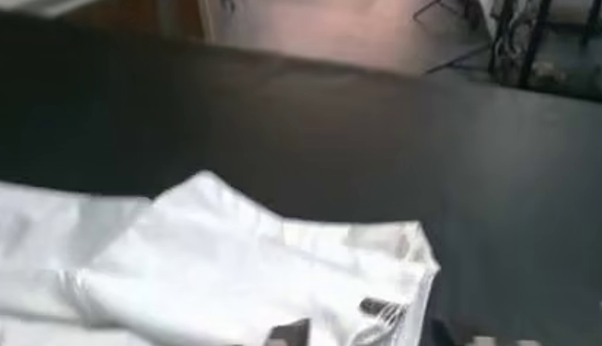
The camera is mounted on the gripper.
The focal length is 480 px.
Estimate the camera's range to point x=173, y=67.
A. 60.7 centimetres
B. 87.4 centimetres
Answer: A
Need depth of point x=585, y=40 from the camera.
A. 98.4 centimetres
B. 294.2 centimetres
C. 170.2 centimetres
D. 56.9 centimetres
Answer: B
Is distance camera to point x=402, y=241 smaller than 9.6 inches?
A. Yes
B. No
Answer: B
